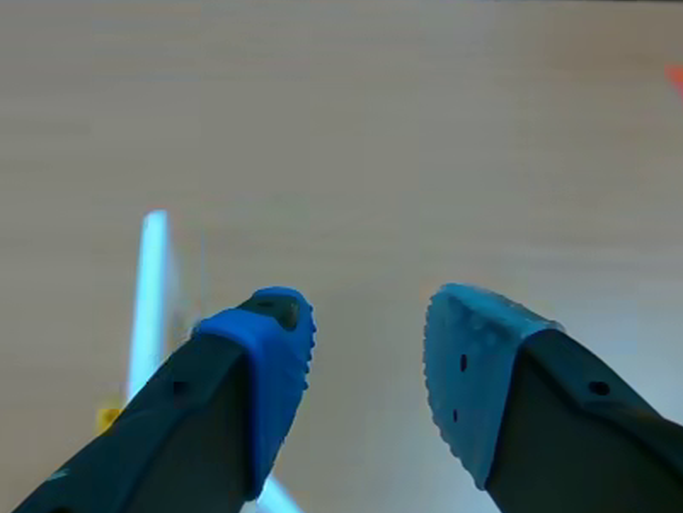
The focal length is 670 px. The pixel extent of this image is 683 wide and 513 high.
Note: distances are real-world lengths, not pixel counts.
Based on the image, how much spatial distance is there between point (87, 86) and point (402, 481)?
1.007ft

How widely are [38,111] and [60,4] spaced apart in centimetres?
13.2

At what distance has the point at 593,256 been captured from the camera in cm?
33.2

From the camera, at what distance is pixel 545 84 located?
1.429 ft

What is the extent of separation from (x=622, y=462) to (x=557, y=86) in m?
0.384

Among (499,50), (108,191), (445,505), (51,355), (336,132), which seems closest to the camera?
(445,505)

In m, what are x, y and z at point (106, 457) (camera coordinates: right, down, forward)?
(-0.030, 0.025, 0.082)

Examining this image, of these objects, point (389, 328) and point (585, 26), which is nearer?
point (389, 328)

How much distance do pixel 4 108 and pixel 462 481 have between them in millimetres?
331

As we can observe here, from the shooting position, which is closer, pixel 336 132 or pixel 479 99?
pixel 336 132

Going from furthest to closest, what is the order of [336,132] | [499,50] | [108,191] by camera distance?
[499,50] → [336,132] → [108,191]

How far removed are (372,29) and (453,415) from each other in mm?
383

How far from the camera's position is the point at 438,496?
0.795 ft

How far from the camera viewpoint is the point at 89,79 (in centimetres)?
41.5

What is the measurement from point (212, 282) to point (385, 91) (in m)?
0.182

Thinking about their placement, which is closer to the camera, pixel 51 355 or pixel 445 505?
pixel 445 505

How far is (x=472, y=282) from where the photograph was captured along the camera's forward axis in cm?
31.5

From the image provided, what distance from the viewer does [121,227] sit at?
1.075 feet

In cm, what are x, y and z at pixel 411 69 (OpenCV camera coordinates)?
(4.5, -12.0, 43.9)

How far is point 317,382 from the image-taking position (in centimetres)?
27.3

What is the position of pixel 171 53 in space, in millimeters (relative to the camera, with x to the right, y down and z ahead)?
(-111, -132, 438)

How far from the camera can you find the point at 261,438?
4.75 inches

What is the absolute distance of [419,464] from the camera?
0.822ft
